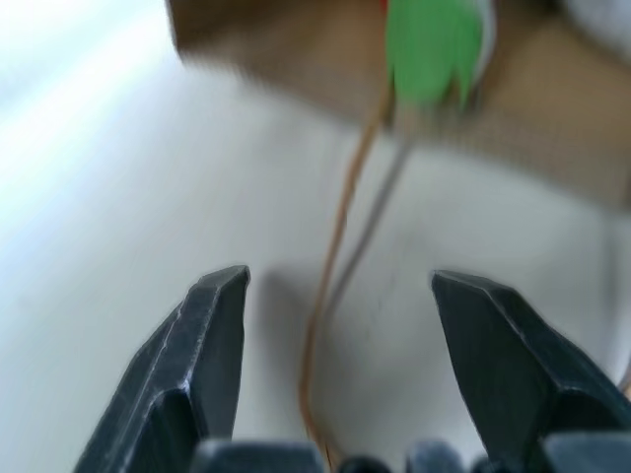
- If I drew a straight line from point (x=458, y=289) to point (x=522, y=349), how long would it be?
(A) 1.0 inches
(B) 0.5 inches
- (A) 1.0 inches
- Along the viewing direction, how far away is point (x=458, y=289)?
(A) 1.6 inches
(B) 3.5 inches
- (B) 3.5 inches
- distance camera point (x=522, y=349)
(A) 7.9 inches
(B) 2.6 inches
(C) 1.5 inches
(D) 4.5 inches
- (B) 2.6 inches
